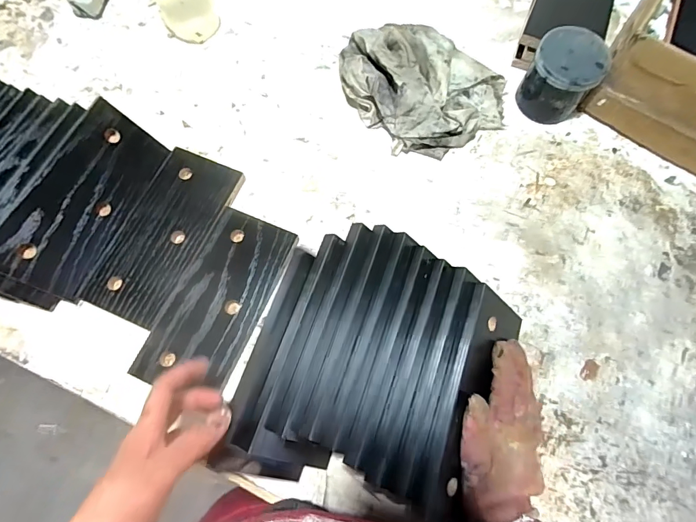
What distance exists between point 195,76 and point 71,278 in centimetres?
30.8

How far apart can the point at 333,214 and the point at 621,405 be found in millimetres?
372

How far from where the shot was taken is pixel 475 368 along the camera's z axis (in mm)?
373

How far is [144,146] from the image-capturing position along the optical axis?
478 mm

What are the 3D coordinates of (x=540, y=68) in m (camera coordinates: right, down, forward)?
(0.228, -0.229, 0.483)

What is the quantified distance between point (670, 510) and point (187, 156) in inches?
24.91

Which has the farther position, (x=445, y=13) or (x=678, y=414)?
(x=445, y=13)

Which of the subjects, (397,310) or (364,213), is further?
(364,213)

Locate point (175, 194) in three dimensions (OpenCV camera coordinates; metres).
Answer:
(-0.203, -0.079, 0.478)

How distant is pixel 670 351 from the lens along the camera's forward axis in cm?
44.4

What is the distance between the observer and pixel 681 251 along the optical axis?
1.591 feet

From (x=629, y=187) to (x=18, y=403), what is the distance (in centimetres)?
170.6

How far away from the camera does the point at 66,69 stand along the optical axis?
55.3 cm

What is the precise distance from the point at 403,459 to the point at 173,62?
22.48 inches

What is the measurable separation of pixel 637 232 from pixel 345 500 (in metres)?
0.45

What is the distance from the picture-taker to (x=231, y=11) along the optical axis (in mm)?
584

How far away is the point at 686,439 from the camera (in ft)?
1.36

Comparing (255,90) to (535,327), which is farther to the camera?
(255,90)

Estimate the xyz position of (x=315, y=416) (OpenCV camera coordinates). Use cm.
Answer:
(-2.8, 13.3, 34.8)

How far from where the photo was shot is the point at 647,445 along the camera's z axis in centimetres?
40.9

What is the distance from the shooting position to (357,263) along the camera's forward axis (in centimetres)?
39.0

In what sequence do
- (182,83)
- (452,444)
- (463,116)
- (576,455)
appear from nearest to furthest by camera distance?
1. (452,444)
2. (576,455)
3. (463,116)
4. (182,83)

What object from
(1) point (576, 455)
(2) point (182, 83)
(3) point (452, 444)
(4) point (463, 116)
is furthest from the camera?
(2) point (182, 83)
